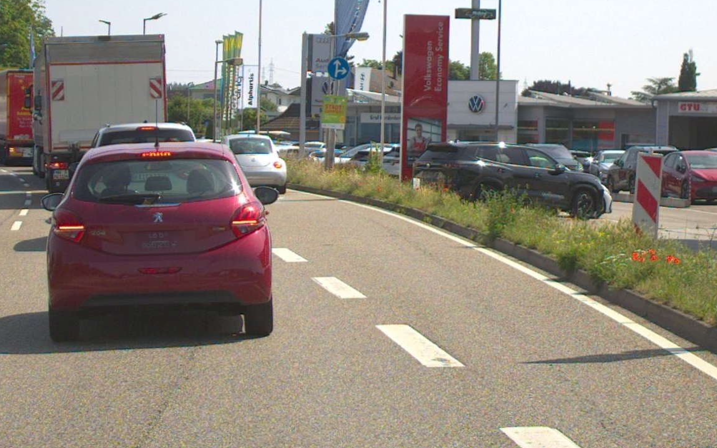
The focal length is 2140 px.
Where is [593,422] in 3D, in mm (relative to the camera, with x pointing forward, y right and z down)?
(11257, 1229, 1027)

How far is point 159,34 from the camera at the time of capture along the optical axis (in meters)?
46.4

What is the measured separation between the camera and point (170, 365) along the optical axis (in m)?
14.2

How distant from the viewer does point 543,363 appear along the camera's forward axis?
46.5 ft

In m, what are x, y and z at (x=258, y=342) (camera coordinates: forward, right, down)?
(15.78, -0.74, 0.87)

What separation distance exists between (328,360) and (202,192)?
172cm

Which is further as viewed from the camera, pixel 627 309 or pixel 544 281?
pixel 544 281

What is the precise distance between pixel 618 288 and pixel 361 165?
3357 cm

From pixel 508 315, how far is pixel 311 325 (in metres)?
1.74

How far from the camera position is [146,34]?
46.4 metres

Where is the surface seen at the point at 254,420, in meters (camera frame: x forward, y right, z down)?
(11.38, -0.55, 1.04)

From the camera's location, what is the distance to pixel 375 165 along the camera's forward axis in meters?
53.2

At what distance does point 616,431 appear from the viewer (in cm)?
1083

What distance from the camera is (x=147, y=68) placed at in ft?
152

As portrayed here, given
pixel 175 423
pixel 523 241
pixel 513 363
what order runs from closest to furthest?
pixel 175 423, pixel 513 363, pixel 523 241

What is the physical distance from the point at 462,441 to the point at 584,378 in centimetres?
273

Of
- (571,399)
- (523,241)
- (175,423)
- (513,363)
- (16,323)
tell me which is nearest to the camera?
(175,423)

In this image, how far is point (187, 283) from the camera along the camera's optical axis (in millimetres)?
15303

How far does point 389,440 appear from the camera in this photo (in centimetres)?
1075

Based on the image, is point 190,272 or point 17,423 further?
point 190,272

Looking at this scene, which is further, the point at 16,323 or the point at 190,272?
the point at 16,323

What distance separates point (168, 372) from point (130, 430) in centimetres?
270

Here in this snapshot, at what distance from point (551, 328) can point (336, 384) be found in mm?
3889
